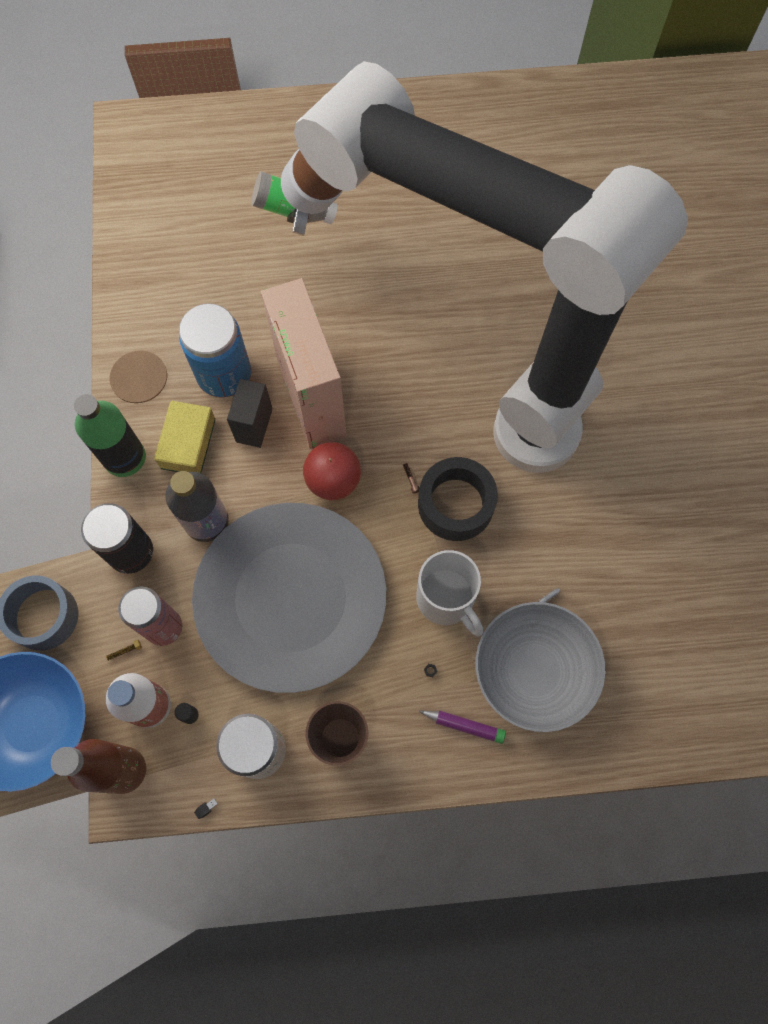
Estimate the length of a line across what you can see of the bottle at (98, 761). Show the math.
Real size: about 5.9 cm
Endpoints: (96, 792), (100, 740)
Apparent size = sqrt((100 - 96)^2 + (792 - 740)^2) = 52 px
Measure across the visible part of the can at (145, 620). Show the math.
Real size: about 4.9 cm
Endpoints: (136, 631), (164, 601)
Apparent size = sqrt((164 - 136)^2 + (631 - 601)^2) = 41 px
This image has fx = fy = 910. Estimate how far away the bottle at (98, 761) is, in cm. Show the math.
Depth = focal length * real size / apparent size = 910 * 5.9 / 52 = 103.2 cm
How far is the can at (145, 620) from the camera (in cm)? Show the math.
Depth = focal length * real size / apparent size = 910 * 4.9 / 41 = 108.8 cm
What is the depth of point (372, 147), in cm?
100.3
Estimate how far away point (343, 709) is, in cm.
116.8
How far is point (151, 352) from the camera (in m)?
1.393
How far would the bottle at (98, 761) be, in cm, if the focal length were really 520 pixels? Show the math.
Depth = focal length * real size / apparent size = 520 * 5.9 / 52 = 59.0 cm
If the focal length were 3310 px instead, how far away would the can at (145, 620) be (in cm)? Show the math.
Depth = focal length * real size / apparent size = 3310 * 4.9 / 41 = 395.6 cm
